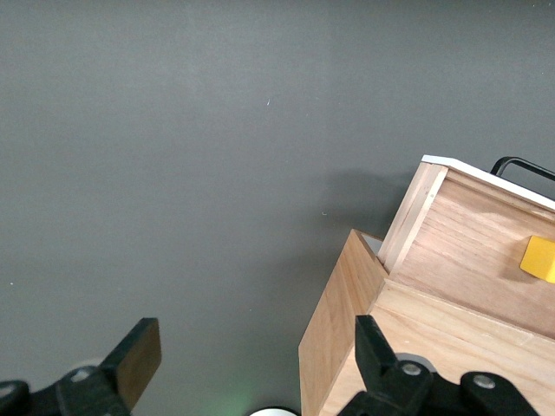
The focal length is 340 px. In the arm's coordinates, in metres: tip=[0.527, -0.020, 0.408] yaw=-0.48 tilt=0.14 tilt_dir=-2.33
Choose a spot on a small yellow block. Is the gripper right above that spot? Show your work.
Small yellow block: pixel (538, 262)
Where the gripper would land: (283, 194)
Offset right in the picture ≈ 0.329 m
Offset up in the picture ≈ -0.063 m
Picture right, in the arm's axes = (cos(yaw), sin(yaw)) = (cos(-0.48), sin(-0.48)) = (0.887, -0.462)
Picture up, in the arm's axes = (-sin(yaw), cos(yaw)) = (0.462, 0.887)
Move = offset right · picture right + offset up · picture up = 0.329 · (0.887, -0.462) + (-0.063) · (0.462, 0.887) = (0.263, -0.208) m
Target = tip + move = (0.527, -0.020) + (0.263, -0.208) = (0.790, -0.228) m
Distance to move = √(0.263² + (-0.208)²) = 0.335 m
Lined up (within 0.02 m)? 0.335 ≥ 0.02, so no
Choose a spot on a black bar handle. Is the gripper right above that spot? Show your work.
Black bar handle: pixel (504, 162)
Where the gripper would land: (283, 194)
Offset right in the picture ≈ 0.272 m
Offset up in the picture ≈ 0.063 m
Picture right, in the arm's axes = (cos(yaw), sin(yaw)) = (cos(-0.48), sin(-0.48)) = (0.887, -0.462)
Picture up, in the arm's axes = (-sin(yaw), cos(yaw)) = (0.462, 0.887)
Move = offset right · picture right + offset up · picture up = 0.272 · (0.887, -0.462) + 0.063 · (0.462, 0.887) = (0.270, -0.070) m
Target = tip + move = (0.527, -0.020) + (0.270, -0.070) = (0.797, -0.090) m
Distance to move = √(0.270² + (-0.070)²) = 0.279 m
Lined up (within 0.02 m)? 0.279 ≥ 0.02, so no
